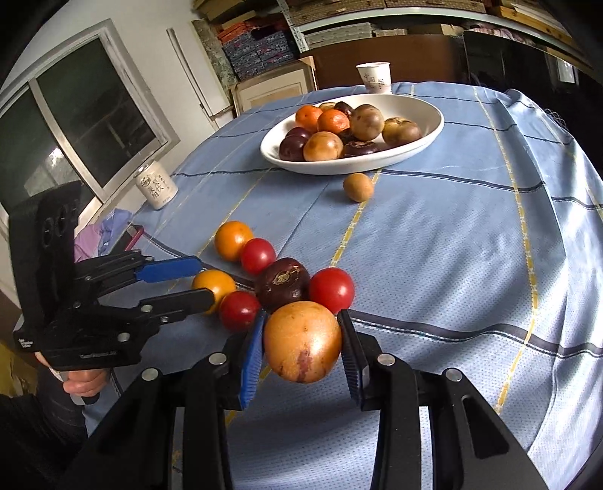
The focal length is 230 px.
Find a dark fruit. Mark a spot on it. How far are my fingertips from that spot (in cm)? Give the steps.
Where the fingertips would meet: at (305, 321), depth ≈ 12.9 cm
Dark fruit: at (281, 285), depth ≈ 16.0 cm
Ahead = object depth − fingertip depth = 16.0 − 12.9 = 3.1 cm
Right of the fingertips ≈ -1.6 cm
Down from the fingertips ≈ -1.7 cm
Distance = √(ahead² + right² + down²) = √(3.1² + (-1.6)² + (-1.7)²) = 3.9 cm
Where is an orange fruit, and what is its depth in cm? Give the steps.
Position in the image: (233, 235)
Opposite edges: (220, 255), (242, 222)
Apparent size = √((242 − 220)² + (255 − 222)²) = 40 px
Actual size ≈ 3.6 cm
Depth = focal length × actual size ÷ apparent size = 230 × 3.6 ÷ 40 = 20.7 cm
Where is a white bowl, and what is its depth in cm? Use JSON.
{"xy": [415, 109], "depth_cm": 27.1}
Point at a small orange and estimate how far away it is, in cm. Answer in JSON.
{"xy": [334, 121], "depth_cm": 26.3}
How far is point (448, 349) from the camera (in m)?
0.111
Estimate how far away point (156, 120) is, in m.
1.070
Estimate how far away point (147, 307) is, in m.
0.121
